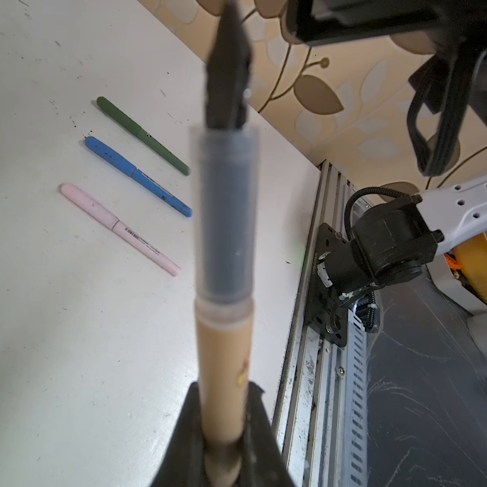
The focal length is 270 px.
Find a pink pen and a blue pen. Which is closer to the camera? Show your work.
Pink pen: at (76, 195), depth: about 27.0 cm
Blue pen: at (100, 149), depth: about 30.3 cm
Compare the depths: 27.0 < 30.3
Answer: pink pen
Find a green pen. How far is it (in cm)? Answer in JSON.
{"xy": [103, 104], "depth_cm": 33.4}
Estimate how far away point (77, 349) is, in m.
0.22
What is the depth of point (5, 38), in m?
0.31
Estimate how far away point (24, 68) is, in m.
0.31
